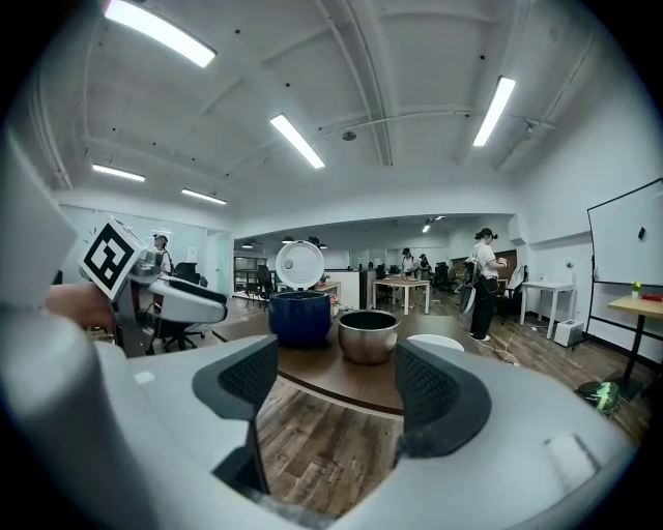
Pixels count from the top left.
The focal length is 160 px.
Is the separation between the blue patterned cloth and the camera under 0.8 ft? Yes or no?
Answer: I can't tell, because I don't see any blue patterned cloth.
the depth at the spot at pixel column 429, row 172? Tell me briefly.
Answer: Estimated at 9.1 ft.
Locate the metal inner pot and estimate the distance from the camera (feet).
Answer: column 369, row 335, 1.5 ft
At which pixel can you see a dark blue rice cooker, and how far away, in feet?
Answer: column 300, row 317, 1.9 ft
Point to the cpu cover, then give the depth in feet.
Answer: I can't tell, because I don't see any cpu cover.
